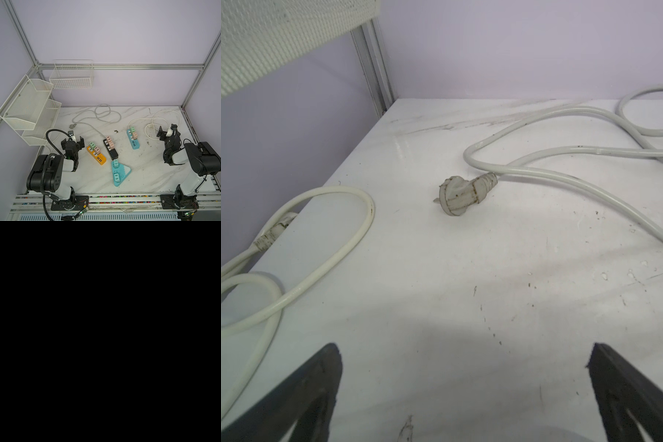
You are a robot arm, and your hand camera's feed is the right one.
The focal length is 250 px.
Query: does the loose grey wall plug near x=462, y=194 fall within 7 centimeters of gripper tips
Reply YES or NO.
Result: NO.
